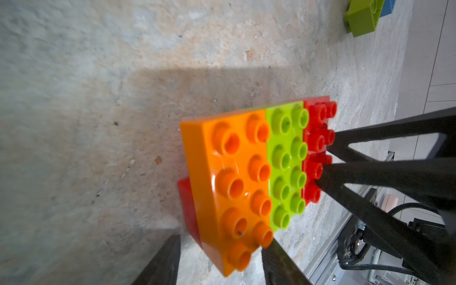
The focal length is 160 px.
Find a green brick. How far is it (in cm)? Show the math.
Location: (361, 17)
Edge pixels: (344, 18), (378, 18)
Span in the image = 378 - 344 = 34 px
True span ≈ 3.7 cm
Depth = focal length · true span / span in the image = 160 · 3.7 / 34 = 17.4 cm
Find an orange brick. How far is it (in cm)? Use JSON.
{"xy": [238, 163], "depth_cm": 6.9}
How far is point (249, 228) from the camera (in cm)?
7.5
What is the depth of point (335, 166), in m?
0.11
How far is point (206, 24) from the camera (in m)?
0.09
